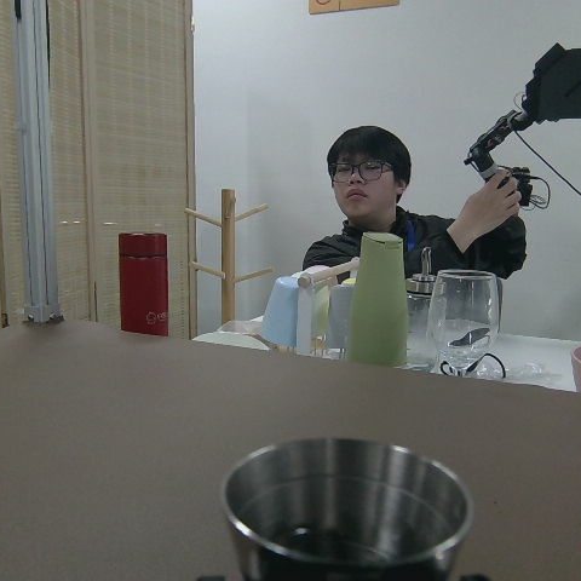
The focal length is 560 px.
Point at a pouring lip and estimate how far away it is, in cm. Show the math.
Position in the image: (454, 539)
Endpoints: (220, 497), (473, 509)
Apparent span = √((473 - 220)² + (509 - 497)²) = 253 px
Real span ≈ 8.2 cm
Distance = focal length × real span / apparent span = 560 × 8.2 / 253 = 18.2 cm
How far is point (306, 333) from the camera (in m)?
0.739
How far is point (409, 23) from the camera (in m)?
2.322
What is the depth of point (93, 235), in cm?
160.7
